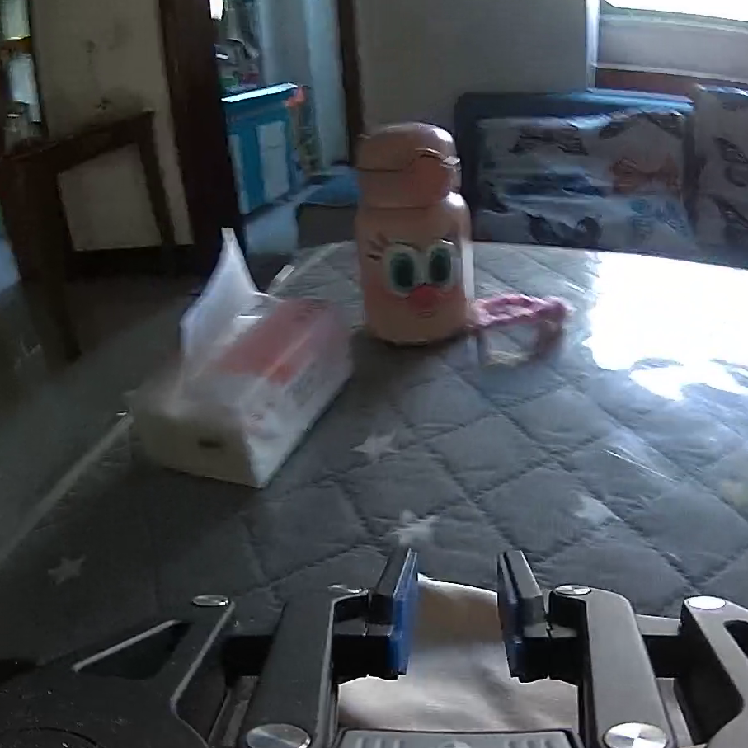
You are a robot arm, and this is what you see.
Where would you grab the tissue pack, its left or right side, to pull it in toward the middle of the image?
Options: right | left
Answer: right
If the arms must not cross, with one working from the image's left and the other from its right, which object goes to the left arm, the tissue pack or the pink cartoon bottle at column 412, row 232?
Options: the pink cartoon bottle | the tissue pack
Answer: the tissue pack
